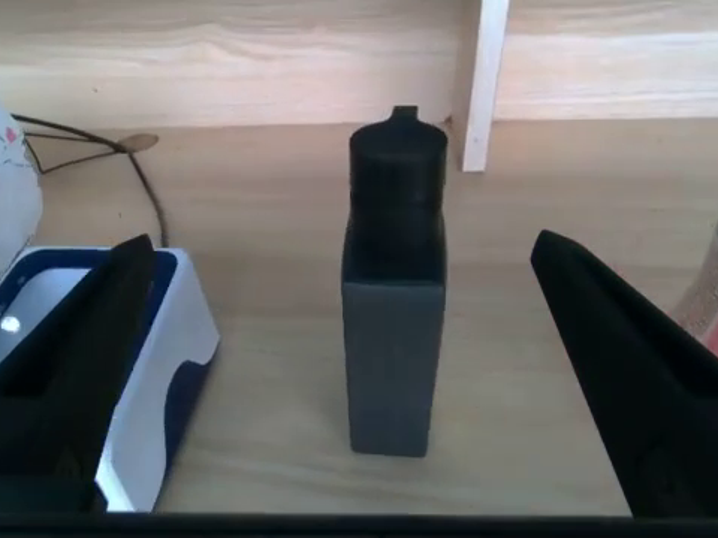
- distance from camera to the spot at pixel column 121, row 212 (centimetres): 37.7
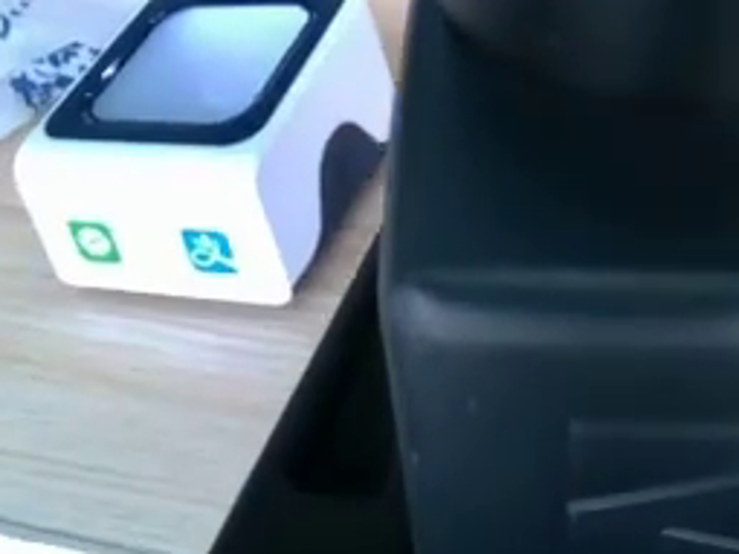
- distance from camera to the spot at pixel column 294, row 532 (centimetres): 7.7
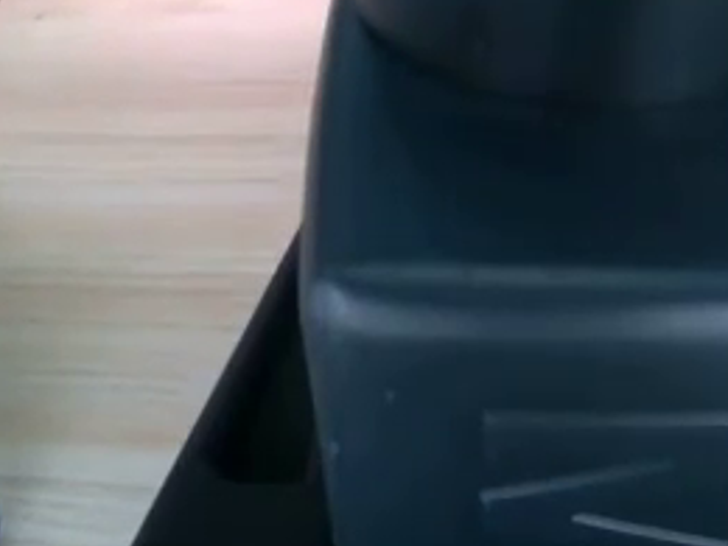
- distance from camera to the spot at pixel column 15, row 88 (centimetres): 35.4
